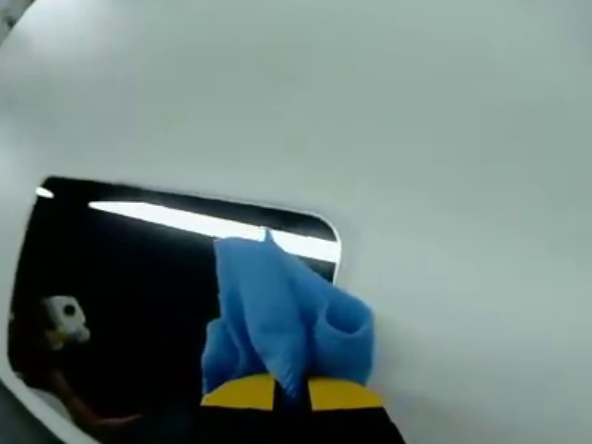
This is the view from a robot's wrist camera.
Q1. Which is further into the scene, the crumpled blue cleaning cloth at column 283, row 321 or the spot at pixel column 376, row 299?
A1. the spot at pixel column 376, row 299

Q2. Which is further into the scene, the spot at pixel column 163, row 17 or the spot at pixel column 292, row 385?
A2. the spot at pixel column 163, row 17

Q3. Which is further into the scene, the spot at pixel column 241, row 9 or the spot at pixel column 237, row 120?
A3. the spot at pixel column 241, row 9

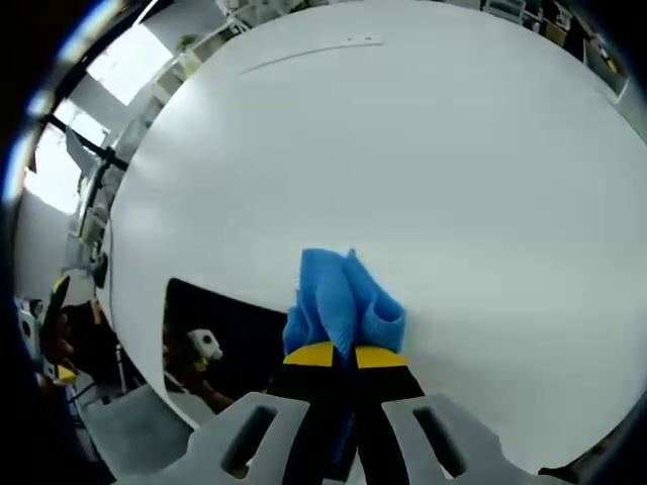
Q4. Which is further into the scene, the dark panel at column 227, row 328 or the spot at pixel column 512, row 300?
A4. the dark panel at column 227, row 328

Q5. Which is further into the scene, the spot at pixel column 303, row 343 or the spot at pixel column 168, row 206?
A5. the spot at pixel column 168, row 206

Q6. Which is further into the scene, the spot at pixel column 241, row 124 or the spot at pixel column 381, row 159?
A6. the spot at pixel column 241, row 124

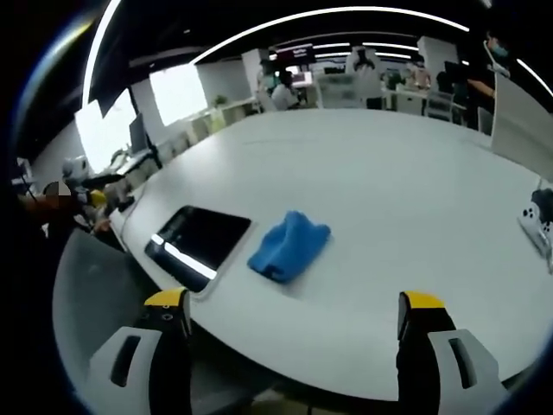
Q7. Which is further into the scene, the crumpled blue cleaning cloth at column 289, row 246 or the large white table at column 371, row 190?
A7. the large white table

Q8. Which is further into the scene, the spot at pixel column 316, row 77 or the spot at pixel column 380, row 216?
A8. the spot at pixel column 316, row 77

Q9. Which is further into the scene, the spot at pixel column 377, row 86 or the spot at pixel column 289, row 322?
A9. the spot at pixel column 377, row 86

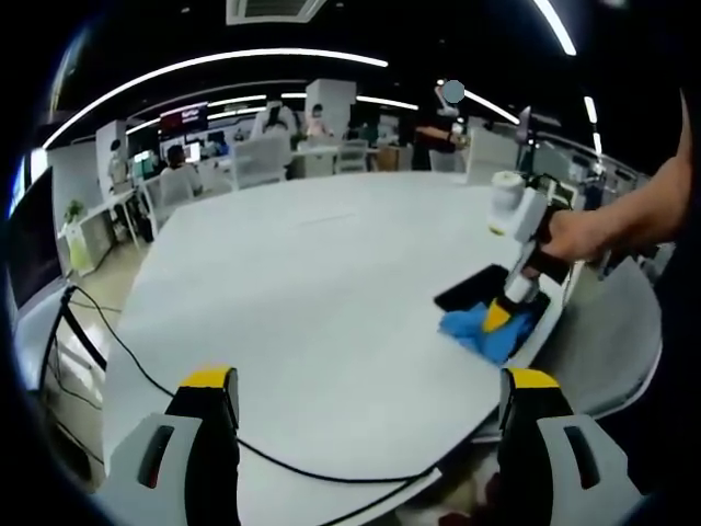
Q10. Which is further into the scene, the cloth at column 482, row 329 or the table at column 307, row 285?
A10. the table

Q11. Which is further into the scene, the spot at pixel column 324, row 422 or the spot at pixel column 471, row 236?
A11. the spot at pixel column 471, row 236

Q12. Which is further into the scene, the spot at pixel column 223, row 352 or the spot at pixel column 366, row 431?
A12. the spot at pixel column 223, row 352

